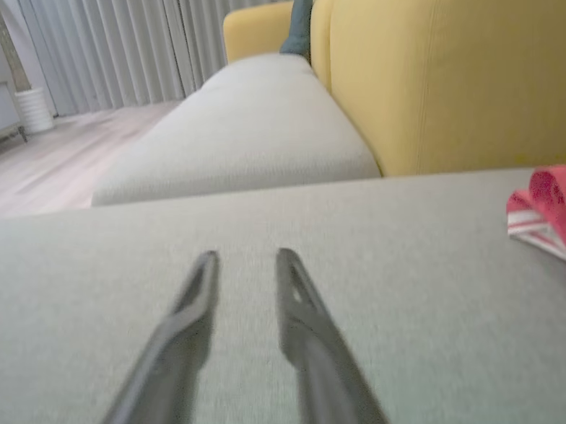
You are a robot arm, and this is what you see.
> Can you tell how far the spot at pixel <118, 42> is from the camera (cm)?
Approximately 346.7 cm.
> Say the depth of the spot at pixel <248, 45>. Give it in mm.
Approximately 2698 mm.
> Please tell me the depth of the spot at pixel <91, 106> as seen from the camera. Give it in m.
Approximately 3.736 m.
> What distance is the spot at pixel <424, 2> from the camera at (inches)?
Approximately 19.8 in.
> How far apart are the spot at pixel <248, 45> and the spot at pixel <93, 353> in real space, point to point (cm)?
Approximately 281.4 cm.
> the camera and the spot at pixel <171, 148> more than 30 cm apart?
Yes.
